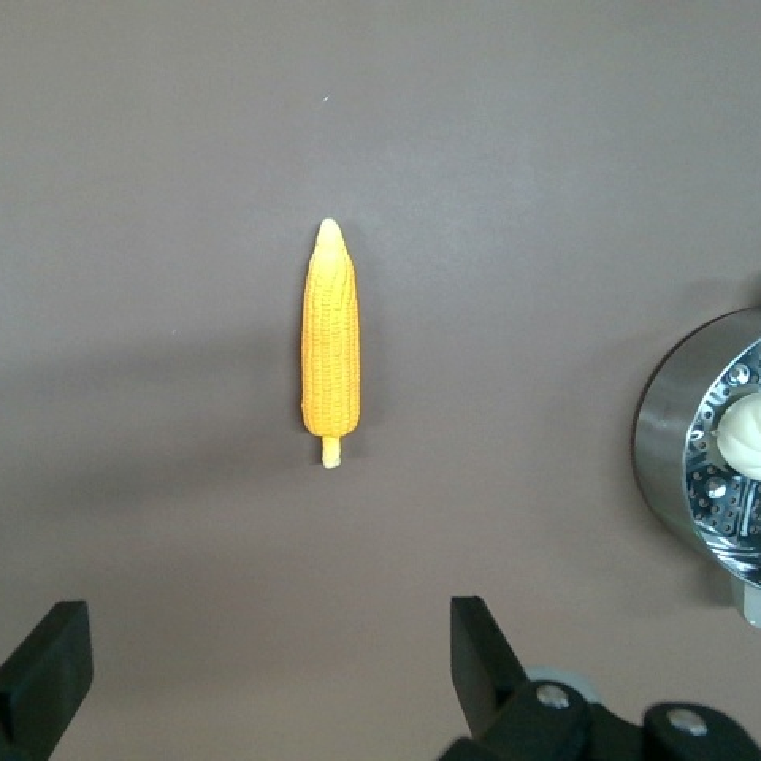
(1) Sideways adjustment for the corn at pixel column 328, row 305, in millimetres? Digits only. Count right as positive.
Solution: 27
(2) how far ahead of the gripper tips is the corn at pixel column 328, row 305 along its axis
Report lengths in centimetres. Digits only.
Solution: 34.6
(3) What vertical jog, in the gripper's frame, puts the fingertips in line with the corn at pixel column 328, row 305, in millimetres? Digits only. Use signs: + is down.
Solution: -83
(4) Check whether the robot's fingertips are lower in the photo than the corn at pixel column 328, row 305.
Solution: yes
